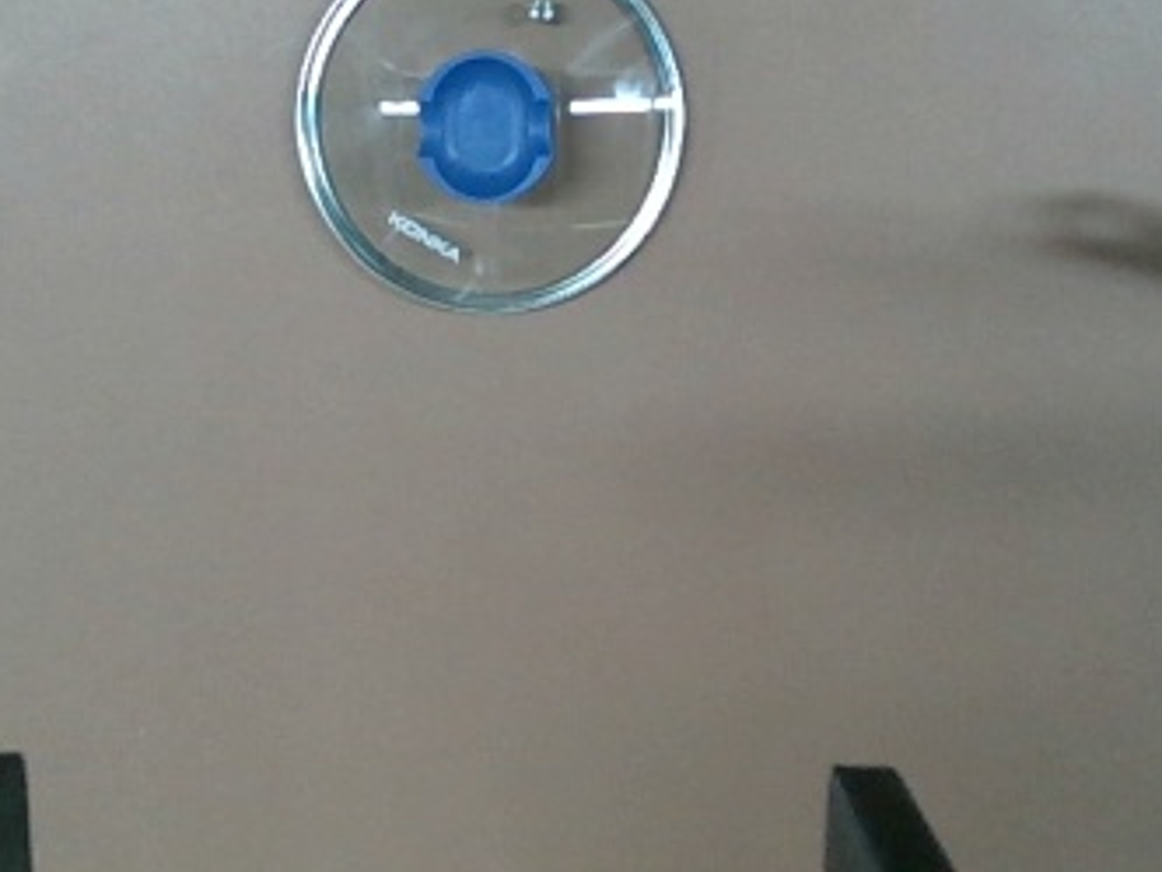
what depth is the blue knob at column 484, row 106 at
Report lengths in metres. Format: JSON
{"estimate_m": 0.56}
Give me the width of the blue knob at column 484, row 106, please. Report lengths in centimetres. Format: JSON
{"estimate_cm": 5}
